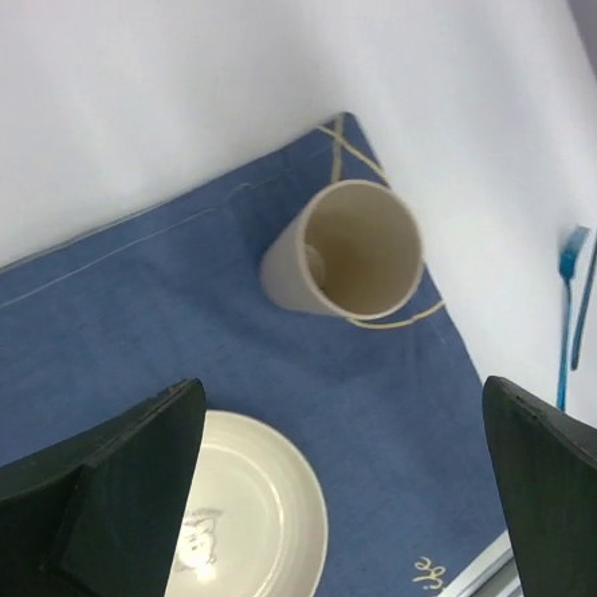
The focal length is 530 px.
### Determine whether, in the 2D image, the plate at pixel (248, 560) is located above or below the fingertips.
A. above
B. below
B.

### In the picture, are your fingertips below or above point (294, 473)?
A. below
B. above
B.

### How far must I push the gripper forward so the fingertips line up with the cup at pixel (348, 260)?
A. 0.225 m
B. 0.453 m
A.

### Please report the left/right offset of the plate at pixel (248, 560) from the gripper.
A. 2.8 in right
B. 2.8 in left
B.

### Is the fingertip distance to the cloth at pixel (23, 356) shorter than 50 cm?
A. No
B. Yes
B.

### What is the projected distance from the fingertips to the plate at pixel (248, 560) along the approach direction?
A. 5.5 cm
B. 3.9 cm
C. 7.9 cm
B.

